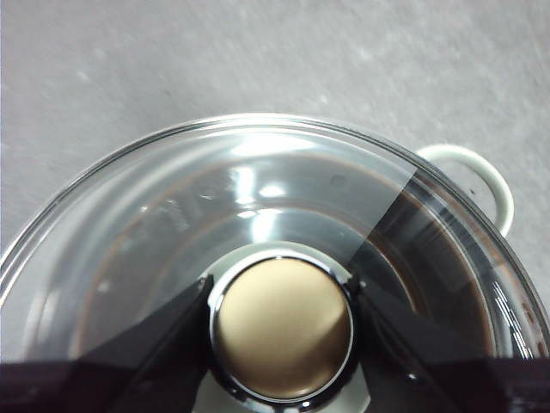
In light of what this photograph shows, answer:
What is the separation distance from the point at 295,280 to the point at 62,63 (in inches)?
16.06

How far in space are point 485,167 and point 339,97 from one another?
0.189m

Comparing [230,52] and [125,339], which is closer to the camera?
[125,339]

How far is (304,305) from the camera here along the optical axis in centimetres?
10.7

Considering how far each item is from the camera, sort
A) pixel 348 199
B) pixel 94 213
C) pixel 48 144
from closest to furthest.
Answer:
pixel 94 213 → pixel 348 199 → pixel 48 144

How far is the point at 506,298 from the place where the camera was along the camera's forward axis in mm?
181

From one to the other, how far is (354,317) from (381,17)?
1.335ft

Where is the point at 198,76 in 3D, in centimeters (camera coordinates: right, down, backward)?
(-8.3, -13.2, -39.5)

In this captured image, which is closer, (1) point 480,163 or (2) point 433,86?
(1) point 480,163

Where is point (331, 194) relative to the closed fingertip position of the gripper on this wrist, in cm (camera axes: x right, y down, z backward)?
(2.6, -3.4, -6.8)

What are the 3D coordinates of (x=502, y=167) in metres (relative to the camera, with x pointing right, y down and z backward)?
(0.207, -0.037, -0.369)

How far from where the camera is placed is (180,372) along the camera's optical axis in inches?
3.75

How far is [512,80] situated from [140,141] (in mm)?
391

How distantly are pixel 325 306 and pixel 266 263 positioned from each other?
2.0cm

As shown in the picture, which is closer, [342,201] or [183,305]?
[183,305]

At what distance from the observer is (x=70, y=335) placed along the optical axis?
0.169m

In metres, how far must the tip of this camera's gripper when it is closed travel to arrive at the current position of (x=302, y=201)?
0.078

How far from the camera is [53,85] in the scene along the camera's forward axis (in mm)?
392

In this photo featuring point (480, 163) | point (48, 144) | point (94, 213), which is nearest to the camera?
point (94, 213)

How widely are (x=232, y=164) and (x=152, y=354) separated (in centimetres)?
12.0

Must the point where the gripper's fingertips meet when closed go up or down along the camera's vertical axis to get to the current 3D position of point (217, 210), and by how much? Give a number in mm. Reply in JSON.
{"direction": "up", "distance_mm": 25}

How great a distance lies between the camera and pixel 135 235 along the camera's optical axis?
0.186 meters

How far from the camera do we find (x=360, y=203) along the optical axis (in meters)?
0.201

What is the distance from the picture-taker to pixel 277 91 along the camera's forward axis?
392 millimetres

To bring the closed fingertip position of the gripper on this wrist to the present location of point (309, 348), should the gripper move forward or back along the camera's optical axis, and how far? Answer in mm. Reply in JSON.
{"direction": "back", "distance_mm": 29}

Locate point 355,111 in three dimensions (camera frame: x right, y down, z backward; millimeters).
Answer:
(73, -94, -386)

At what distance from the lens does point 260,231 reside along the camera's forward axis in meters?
0.205
